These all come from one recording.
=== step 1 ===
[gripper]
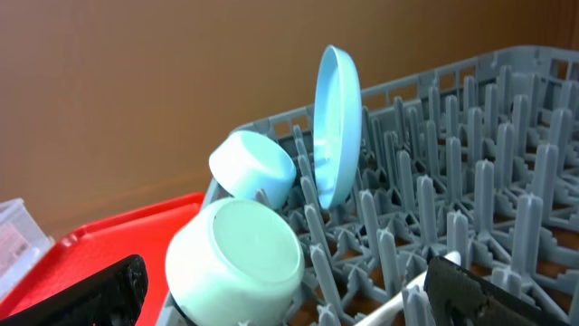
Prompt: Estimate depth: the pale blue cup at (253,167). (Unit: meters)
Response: About 0.348 meters.

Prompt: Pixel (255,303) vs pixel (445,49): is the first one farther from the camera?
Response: No

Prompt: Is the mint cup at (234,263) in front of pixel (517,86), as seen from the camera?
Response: Yes

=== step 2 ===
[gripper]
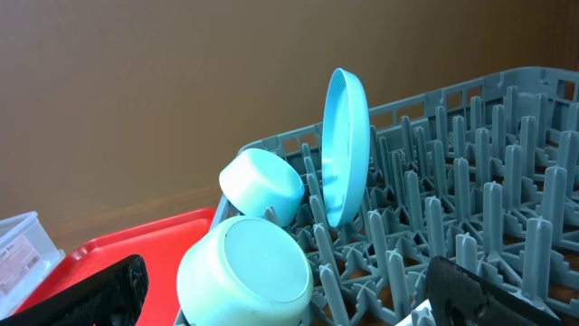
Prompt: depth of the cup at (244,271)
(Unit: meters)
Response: Approximately 0.223 meters.

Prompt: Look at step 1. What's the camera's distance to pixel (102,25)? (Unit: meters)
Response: Pixel (102,25) sits about 0.532 meters away.

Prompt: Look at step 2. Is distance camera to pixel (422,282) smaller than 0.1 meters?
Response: No

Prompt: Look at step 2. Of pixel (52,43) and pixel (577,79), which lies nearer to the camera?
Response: The nearer one is pixel (577,79).

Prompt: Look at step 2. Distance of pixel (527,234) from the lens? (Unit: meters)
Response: Estimated at 0.215 meters.

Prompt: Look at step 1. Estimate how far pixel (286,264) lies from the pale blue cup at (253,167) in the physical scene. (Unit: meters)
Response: Best guess: 0.138 meters.

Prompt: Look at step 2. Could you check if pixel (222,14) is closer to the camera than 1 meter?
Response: Yes

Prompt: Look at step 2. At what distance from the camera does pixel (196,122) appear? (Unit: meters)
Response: Maybe 0.614 meters.

